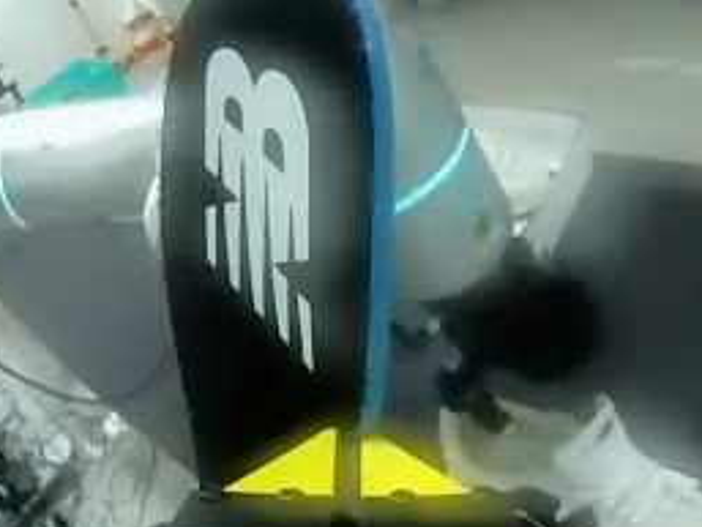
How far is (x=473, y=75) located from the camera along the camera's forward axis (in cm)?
262.6

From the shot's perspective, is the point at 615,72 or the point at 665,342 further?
the point at 615,72

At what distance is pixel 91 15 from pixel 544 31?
11.430 feet

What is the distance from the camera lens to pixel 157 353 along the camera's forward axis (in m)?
0.88

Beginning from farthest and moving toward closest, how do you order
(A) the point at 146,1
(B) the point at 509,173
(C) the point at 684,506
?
(A) the point at 146,1 > (B) the point at 509,173 > (C) the point at 684,506

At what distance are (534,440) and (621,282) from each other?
27.6cm

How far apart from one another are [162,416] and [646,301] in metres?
0.66

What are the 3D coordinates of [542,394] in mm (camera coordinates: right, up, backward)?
(210, -147, -603)

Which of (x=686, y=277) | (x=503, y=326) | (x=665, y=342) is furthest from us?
(x=686, y=277)

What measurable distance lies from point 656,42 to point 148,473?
2764mm

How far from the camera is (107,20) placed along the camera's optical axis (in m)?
4.15

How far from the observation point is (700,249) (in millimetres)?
640

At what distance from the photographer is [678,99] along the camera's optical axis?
6.530ft

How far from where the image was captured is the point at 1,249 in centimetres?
139.9

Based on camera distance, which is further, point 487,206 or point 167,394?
point 167,394

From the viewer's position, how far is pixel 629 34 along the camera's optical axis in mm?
2431

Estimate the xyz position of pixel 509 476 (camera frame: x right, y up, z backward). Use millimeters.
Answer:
(142, -195, -485)

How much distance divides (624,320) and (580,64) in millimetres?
2148

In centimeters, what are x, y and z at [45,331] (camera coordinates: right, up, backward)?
(-61.5, -14.7, -104.4)

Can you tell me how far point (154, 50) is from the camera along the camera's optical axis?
4365 mm

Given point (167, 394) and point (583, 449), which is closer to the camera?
point (583, 449)

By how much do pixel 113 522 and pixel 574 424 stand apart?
1.60 meters

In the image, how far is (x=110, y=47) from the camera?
4182 mm
